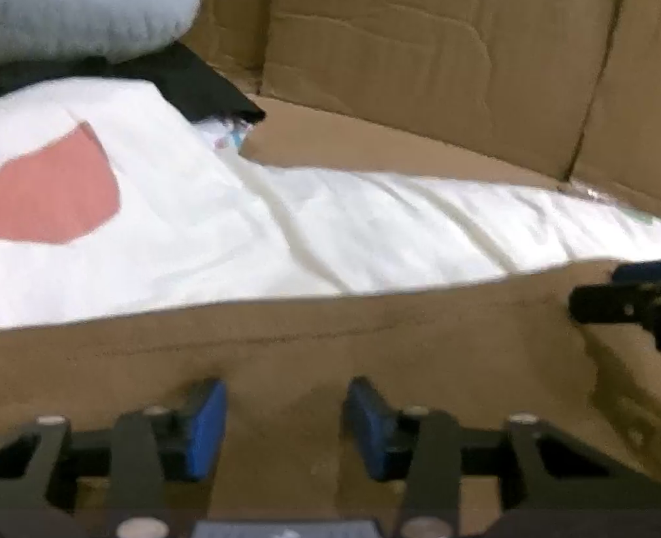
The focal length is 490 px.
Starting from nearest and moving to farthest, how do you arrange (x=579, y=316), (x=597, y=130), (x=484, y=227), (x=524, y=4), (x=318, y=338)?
(x=318, y=338)
(x=579, y=316)
(x=484, y=227)
(x=524, y=4)
(x=597, y=130)

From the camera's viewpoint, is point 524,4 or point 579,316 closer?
point 579,316

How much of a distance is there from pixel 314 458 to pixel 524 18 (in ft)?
1.218

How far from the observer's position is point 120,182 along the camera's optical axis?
0.681 feet

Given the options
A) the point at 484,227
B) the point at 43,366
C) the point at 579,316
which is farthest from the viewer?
the point at 484,227

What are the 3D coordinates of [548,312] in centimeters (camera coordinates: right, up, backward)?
(11.0, -2.2, -22.5)

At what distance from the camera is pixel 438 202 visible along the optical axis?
0.964ft

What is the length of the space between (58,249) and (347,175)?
0.608 ft

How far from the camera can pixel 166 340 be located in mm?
166

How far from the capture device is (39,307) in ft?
0.531

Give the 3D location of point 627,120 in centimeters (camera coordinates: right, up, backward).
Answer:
(26.9, 13.1, -36.0)

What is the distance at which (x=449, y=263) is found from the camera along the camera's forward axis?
252 millimetres

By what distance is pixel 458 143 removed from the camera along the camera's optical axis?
42.6 cm

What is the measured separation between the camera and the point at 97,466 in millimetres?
84

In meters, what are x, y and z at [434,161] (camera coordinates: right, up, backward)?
(0.089, 0.090, -0.397)

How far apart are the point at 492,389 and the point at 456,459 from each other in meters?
0.113

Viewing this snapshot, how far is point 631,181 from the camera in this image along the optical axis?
38.8 cm

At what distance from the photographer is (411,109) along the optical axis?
0.421 meters

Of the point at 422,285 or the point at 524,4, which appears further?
the point at 524,4

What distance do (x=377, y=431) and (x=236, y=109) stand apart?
0.946 feet

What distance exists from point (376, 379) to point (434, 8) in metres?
0.326
